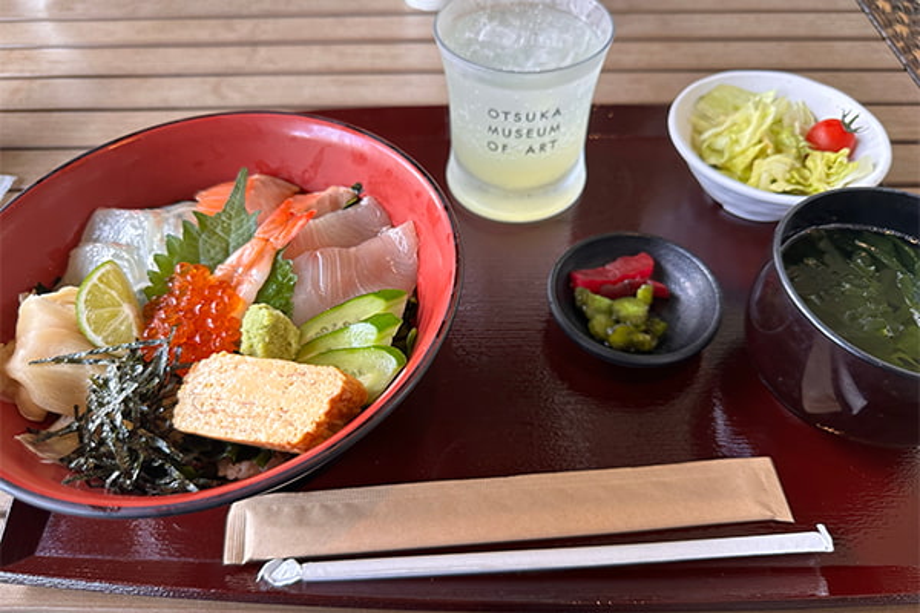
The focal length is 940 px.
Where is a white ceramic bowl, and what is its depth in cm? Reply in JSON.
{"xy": [790, 91], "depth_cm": 50.4}
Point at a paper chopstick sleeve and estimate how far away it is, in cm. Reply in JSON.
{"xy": [500, 508], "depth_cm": 35.8}
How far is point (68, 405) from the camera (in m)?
0.370
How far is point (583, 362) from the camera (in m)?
0.411
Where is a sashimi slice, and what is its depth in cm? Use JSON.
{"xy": [126, 241], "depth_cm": 41.9}
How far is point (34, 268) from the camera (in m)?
0.405
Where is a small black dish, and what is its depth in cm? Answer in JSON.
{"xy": [675, 310], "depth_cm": 42.9}
